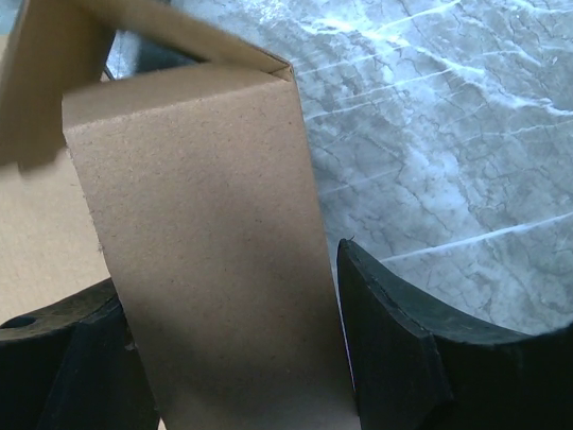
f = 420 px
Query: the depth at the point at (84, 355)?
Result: Close to 70 mm.
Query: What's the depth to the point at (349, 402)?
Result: Looks like 115 mm.
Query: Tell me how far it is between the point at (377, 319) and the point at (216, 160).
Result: Approximately 48 mm.
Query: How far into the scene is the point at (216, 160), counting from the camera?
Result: I'd estimate 87 mm.
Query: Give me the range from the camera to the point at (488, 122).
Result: Maybe 185 mm.
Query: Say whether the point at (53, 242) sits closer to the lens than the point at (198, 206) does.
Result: no
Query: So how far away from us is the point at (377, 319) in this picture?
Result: Roughly 91 mm.
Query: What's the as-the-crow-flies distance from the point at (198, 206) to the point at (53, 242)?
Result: 141 mm
